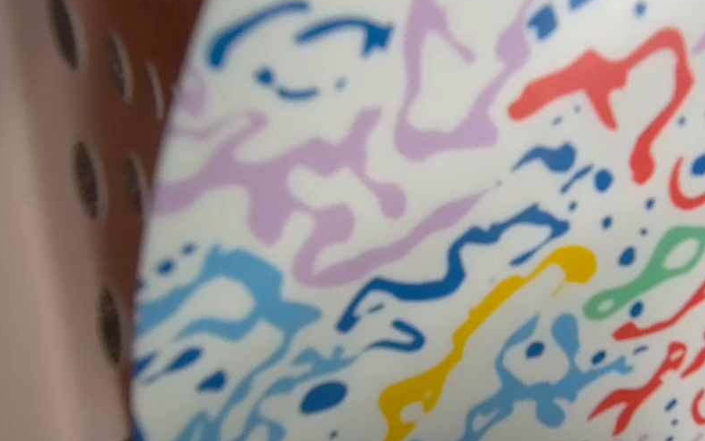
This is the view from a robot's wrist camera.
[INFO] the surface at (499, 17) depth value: 61 millimetres.
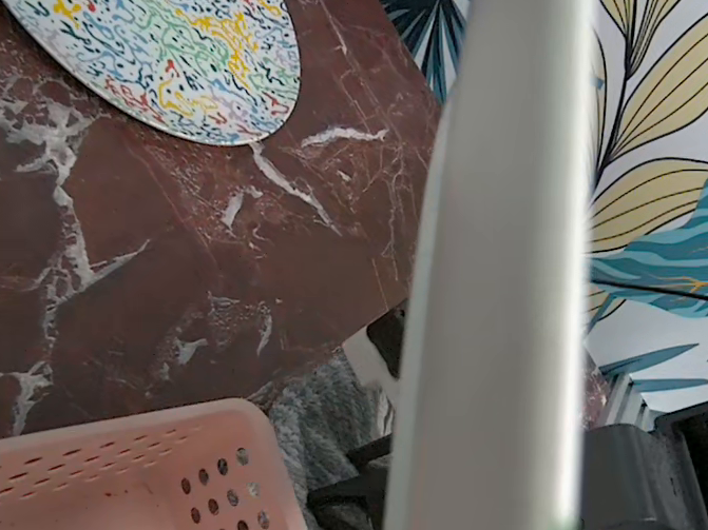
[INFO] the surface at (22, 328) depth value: 364 millimetres.
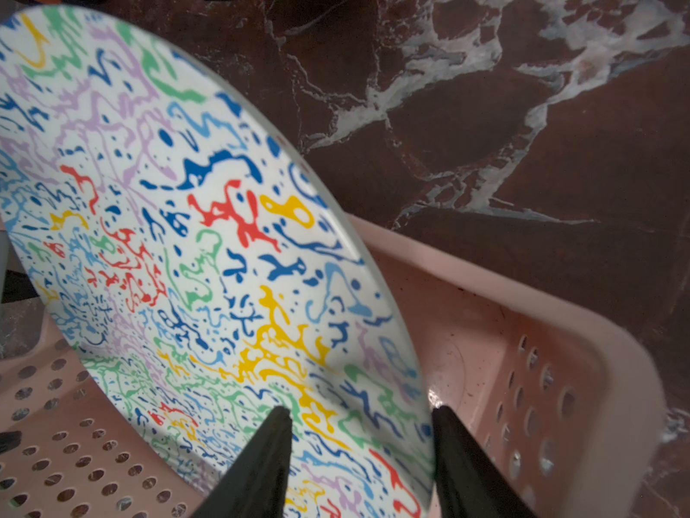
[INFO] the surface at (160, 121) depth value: 79 millimetres.
